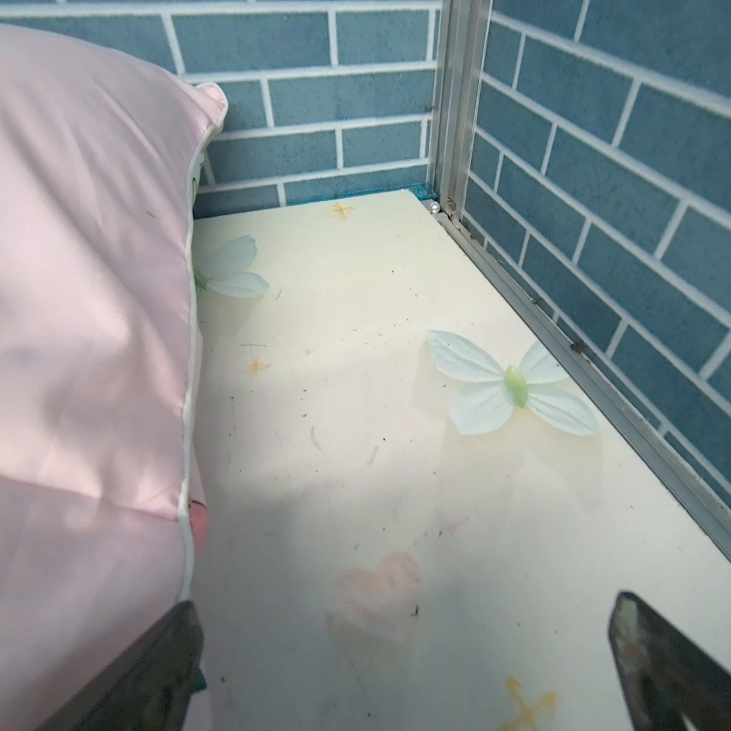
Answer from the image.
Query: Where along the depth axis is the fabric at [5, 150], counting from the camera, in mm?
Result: 137 mm
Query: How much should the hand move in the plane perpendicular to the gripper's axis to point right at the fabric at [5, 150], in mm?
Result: 130 mm left, 89 mm up
